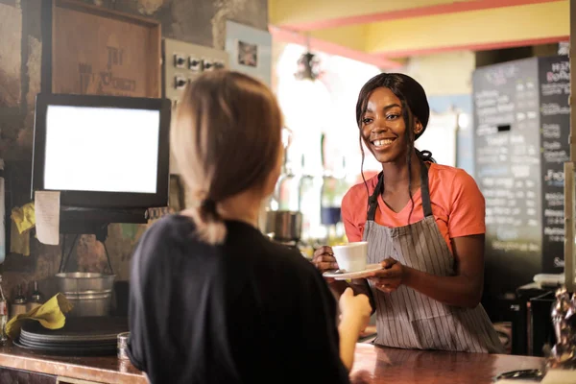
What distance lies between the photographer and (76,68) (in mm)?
2820

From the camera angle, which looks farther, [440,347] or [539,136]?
[539,136]

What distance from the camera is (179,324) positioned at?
3.65 feet

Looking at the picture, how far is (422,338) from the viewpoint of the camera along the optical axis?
2133 millimetres

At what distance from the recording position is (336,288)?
2.13m

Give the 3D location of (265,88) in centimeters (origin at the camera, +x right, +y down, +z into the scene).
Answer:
(-3, -16, 113)

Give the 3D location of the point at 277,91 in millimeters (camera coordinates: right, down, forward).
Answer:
(-111, -1102, 8000)

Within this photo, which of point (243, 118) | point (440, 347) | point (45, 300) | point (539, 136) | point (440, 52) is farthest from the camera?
point (440, 52)

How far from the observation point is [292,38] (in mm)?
7258

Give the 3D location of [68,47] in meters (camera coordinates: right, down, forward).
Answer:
(-0.84, -0.55, 2.79)

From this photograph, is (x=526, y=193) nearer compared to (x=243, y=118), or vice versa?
(x=243, y=118)

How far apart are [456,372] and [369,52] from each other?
704cm

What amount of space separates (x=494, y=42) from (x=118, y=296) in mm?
6100

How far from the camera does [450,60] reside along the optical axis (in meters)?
9.70

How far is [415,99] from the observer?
2.24m

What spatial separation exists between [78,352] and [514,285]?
5.51 metres

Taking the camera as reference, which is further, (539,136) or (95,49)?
(539,136)

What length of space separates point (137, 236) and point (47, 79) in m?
0.76

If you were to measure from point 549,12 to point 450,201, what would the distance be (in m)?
5.89

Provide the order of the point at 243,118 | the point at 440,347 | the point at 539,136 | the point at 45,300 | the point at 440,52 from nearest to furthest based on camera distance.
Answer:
the point at 243,118, the point at 440,347, the point at 45,300, the point at 539,136, the point at 440,52

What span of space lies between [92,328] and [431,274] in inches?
39.6

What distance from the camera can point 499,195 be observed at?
7113 mm

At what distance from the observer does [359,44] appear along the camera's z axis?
330 inches
